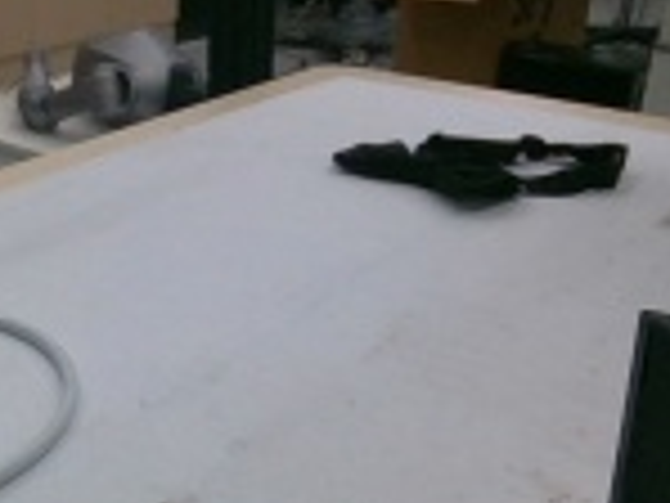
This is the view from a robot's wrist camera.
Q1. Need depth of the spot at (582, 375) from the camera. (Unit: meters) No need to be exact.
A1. Somewhere near 0.37 m.

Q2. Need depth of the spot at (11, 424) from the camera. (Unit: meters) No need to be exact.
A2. Somewhere near 0.31 m.

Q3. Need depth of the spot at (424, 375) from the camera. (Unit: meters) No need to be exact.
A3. Somewhere near 0.36 m.

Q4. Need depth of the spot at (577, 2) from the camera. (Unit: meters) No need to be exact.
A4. Somewhere near 2.57 m.

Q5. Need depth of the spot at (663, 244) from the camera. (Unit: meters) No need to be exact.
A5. Somewhere near 0.49 m.

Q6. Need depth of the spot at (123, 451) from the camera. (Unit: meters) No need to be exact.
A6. Somewhere near 0.30 m.

